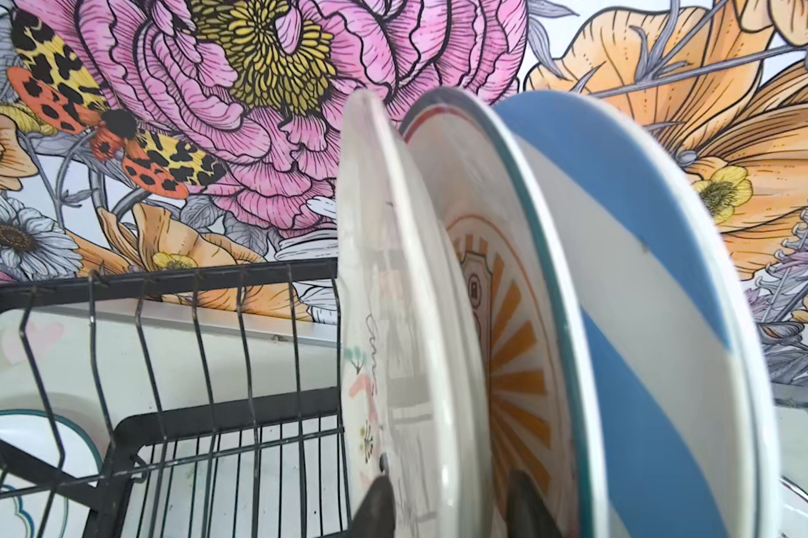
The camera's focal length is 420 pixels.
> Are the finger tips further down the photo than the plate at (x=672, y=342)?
Yes.
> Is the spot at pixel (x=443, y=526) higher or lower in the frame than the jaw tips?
The spot at pixel (x=443, y=526) is lower in the frame.
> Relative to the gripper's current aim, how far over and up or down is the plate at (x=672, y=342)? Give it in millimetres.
I'd say 51 millimetres right and 29 millimetres up.
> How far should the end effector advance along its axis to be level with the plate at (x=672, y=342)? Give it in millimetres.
Approximately 15 millimetres.
